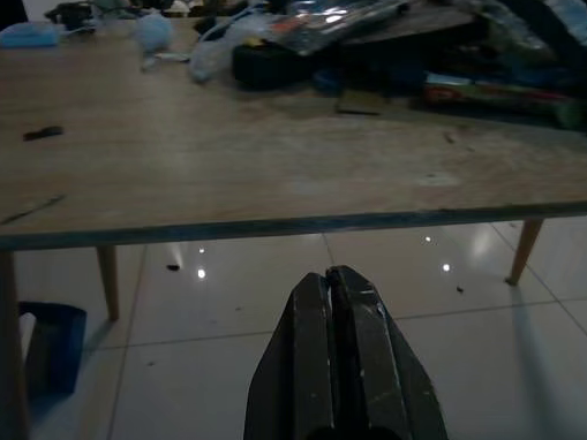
**Question:** Distance from camera: which is greater, the spot at (168,184) or the spot at (34,120)?
**Answer:** the spot at (34,120)

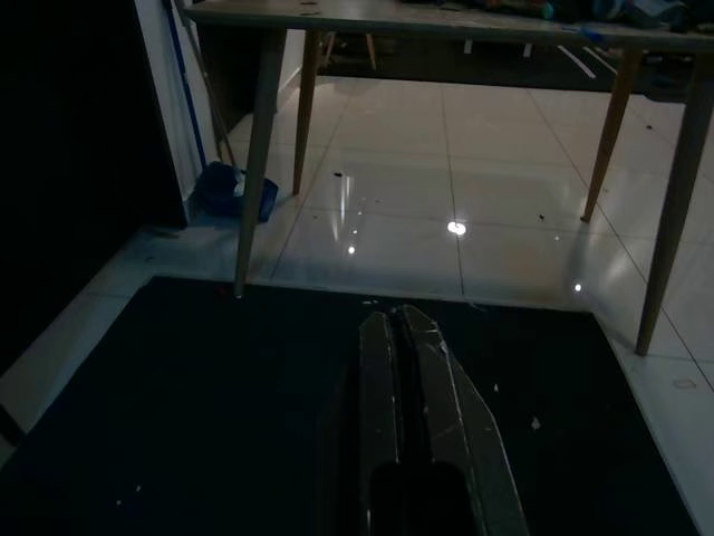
**Question:** Distance from camera: which is greater, the spot at (599,171) or the spot at (613,322)?
**Answer:** the spot at (599,171)

